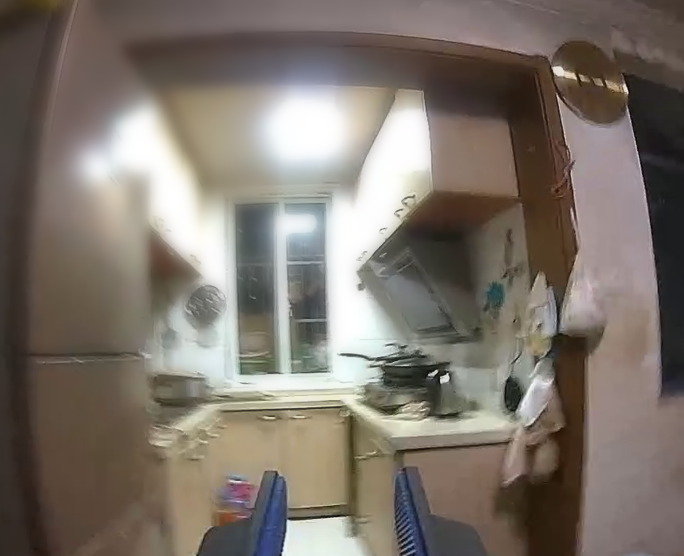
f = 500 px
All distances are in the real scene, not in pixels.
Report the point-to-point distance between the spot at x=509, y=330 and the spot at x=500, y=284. 0.22 m
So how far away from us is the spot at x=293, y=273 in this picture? 3.75 m
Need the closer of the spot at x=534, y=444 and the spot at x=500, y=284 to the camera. the spot at x=534, y=444
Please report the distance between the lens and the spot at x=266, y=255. 3.73 m
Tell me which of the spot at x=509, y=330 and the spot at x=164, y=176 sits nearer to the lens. the spot at x=509, y=330
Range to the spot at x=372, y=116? 2.65 m
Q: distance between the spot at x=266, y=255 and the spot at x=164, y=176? 1.39 m
